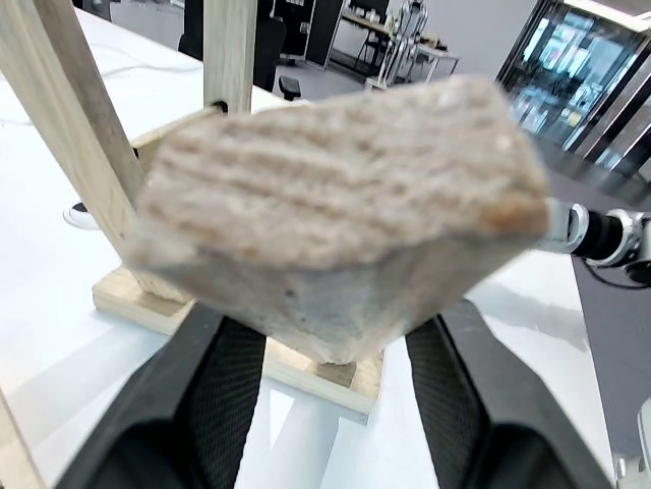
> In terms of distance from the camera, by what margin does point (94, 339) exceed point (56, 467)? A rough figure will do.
59 mm
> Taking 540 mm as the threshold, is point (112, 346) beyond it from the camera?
no
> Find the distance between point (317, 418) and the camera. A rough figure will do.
238 mm
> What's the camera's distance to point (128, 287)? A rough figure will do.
247 mm
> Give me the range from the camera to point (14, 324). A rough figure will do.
226 mm
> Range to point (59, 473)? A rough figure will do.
175 mm
